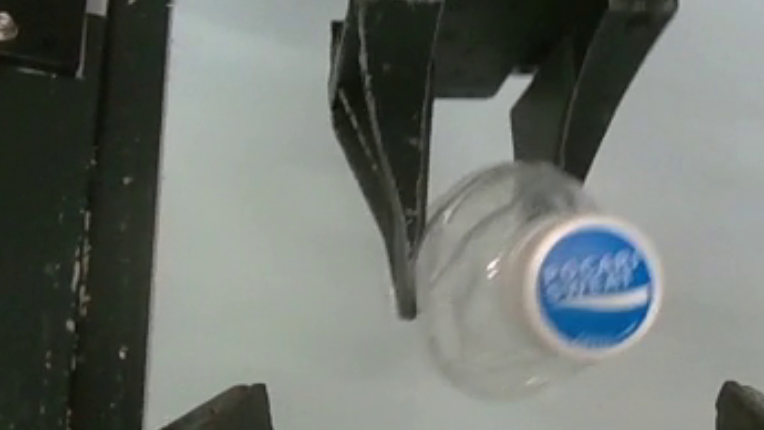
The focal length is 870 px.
If you cut the photo in half but wanted to keep the labelled bottle near <539, 284>, which half would you throw away, right or left?
(1) right
(2) left
2
If I flick the blue-topped cap near <592, 278> sideways toward whichever left-or-right border of the image is farthest, does it go left or right?
(1) right
(2) left
2
